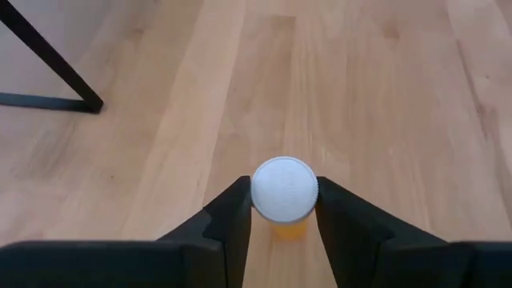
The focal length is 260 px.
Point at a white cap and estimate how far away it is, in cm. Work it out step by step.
Location: (285, 190)
Edges: (284, 156), (284, 223)
Apparent size = 223 − 156 = 67 px
True size ≈ 2.6 cm
Distance from the camera = focal length × true size ÷ apparent size = 260 × 2.6 ÷ 67 = 10.1 cm
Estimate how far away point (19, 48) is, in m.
0.240
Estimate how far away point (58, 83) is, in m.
0.217
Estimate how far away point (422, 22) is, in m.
0.235
